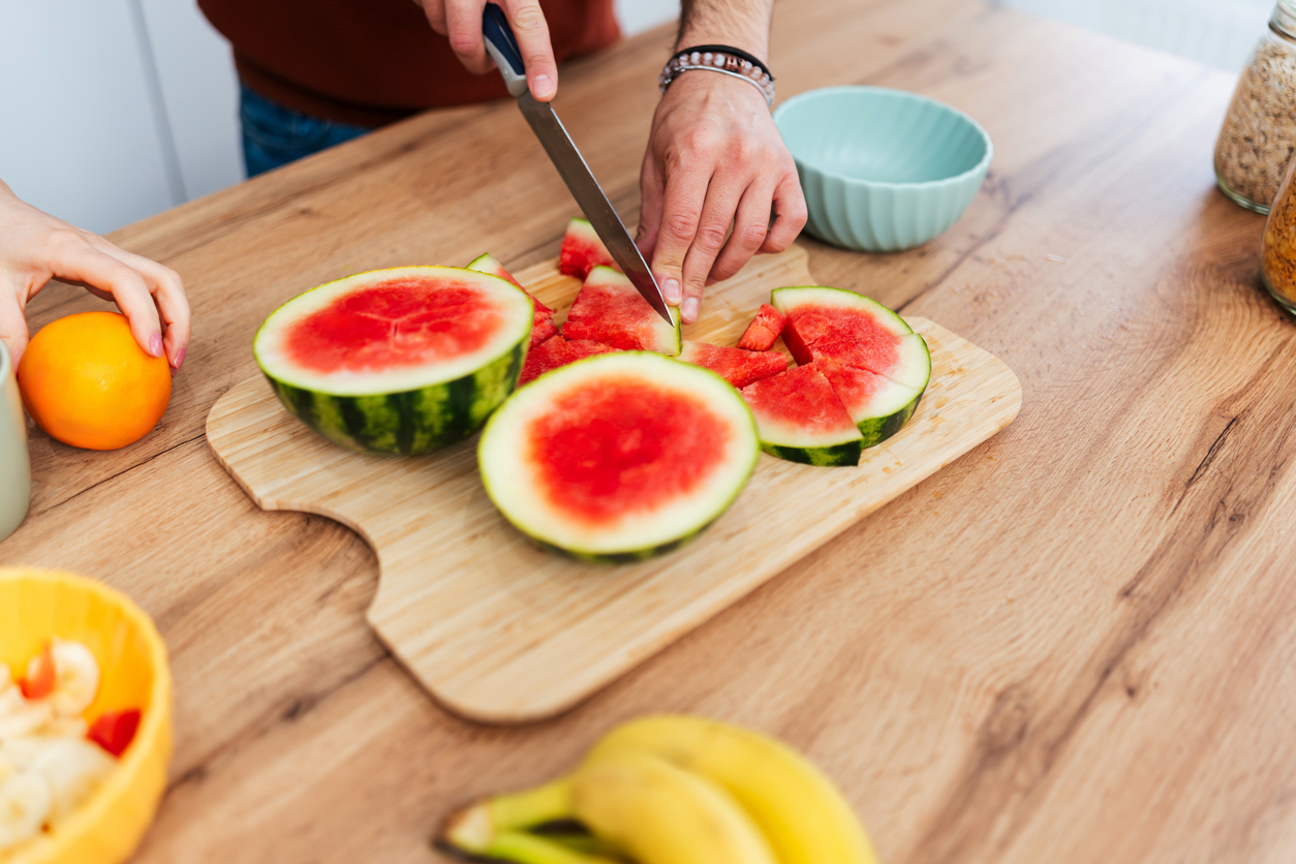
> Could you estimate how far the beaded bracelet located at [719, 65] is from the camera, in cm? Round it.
78 cm
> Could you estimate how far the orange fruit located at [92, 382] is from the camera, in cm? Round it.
60 cm
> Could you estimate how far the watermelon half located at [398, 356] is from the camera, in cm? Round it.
59 cm
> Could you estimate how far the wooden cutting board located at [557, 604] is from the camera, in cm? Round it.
56 cm
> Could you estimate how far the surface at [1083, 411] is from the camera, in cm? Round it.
69 cm
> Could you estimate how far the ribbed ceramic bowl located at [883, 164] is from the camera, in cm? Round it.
88 cm
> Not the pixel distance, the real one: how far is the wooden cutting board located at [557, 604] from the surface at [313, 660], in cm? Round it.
12 cm
